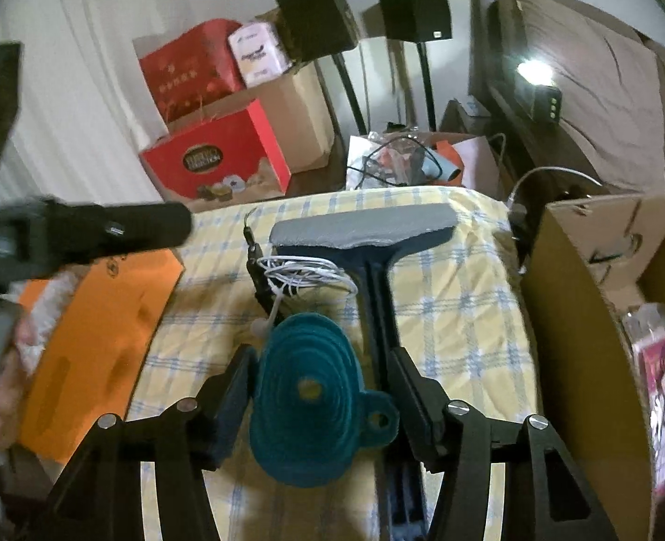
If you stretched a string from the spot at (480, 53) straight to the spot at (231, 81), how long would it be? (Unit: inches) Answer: Looks like 29.8 inches.
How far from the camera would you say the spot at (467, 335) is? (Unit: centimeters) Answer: The spot at (467, 335) sits about 17.2 centimeters away.
